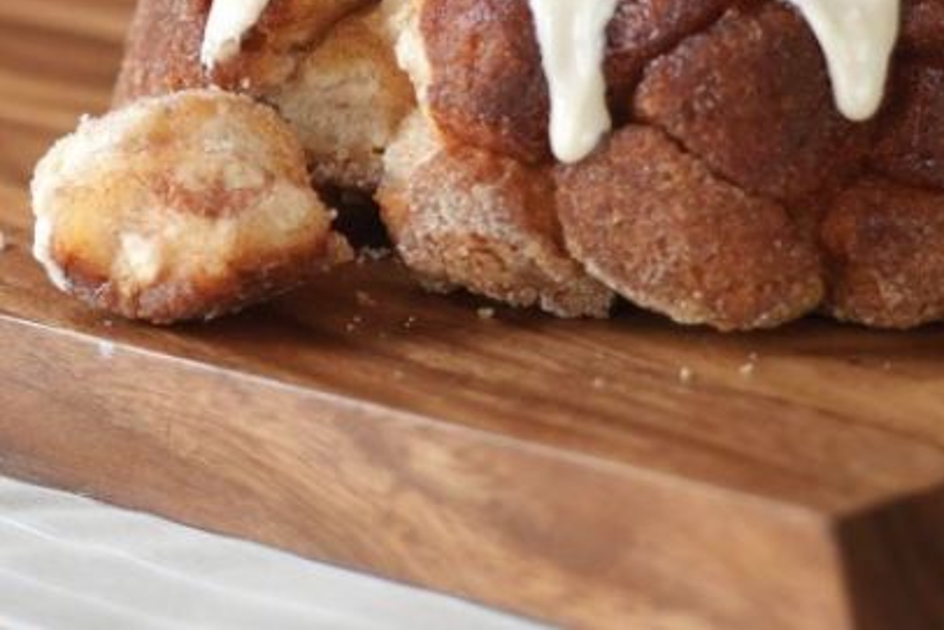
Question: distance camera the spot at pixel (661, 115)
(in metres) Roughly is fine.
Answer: 0.77 meters.

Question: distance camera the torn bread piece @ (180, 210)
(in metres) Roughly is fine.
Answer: 0.78 meters.

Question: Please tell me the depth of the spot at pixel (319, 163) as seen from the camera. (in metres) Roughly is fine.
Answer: 0.84 meters.

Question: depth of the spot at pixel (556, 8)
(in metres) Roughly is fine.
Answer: 0.77 meters.

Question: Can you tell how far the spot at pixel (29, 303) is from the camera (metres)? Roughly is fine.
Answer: 0.79 meters.

